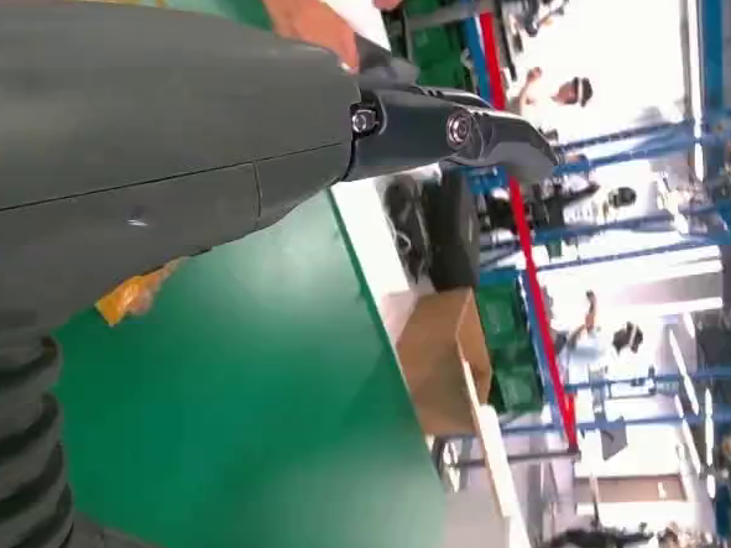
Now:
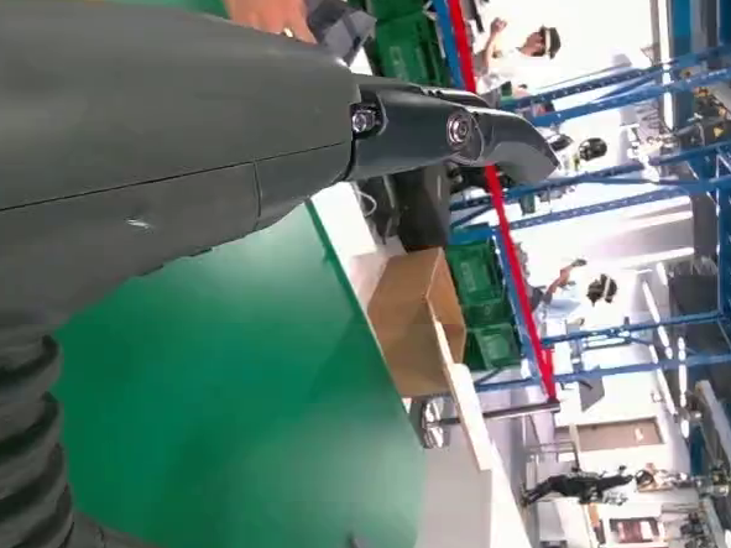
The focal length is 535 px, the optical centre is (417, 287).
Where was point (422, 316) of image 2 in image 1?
[450, 355]
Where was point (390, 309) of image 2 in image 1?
[418, 347]
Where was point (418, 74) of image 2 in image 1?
hidden
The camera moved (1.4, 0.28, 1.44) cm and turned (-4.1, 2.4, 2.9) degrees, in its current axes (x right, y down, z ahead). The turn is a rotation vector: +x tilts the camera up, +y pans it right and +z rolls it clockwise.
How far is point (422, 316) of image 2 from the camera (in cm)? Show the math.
In image 1: (450, 355)
Lens distortion: small
With the camera's turn undone = (450, 355) rotated by (4.1, -2.4, -2.9) degrees = (430, 315)
Parallax in x = 430 - 422 = 8 px, too small to triangulate
Estimated depth ~ 92.4 cm
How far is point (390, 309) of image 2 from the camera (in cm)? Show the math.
In image 1: (418, 347)
Lens distortion: small
With the camera's turn undone = (418, 347) rotated by (4.1, -2.4, -2.9) degrees = (398, 309)
Parallax in x = 398 - 390 = 8 px, too small to triangulate
Estimated depth ~ 93.3 cm
